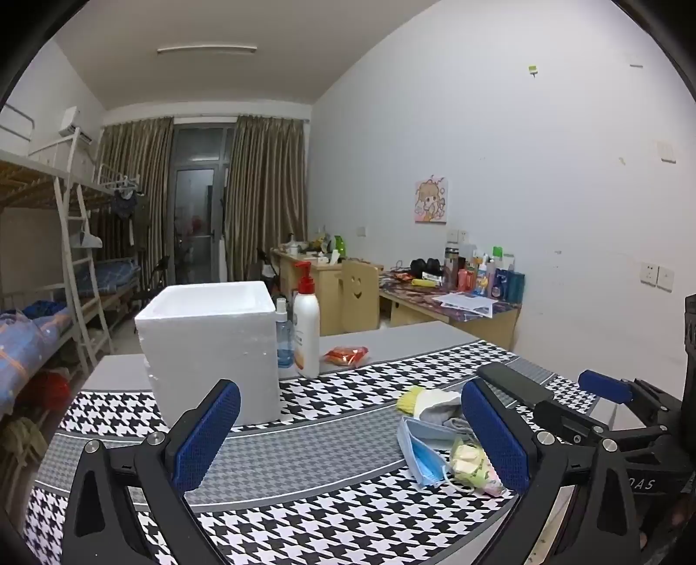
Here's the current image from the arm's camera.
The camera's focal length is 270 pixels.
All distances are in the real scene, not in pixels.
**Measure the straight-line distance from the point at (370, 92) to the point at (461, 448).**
approx. 2900 millimetres

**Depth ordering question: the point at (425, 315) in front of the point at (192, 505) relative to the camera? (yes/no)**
no

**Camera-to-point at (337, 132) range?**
approx. 2767 millimetres

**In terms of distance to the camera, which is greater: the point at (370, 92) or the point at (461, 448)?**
the point at (370, 92)

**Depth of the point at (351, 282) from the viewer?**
approx. 1431 millimetres

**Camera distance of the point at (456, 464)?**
approx. 230 millimetres

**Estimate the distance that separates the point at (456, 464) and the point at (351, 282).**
approx. 1237 millimetres

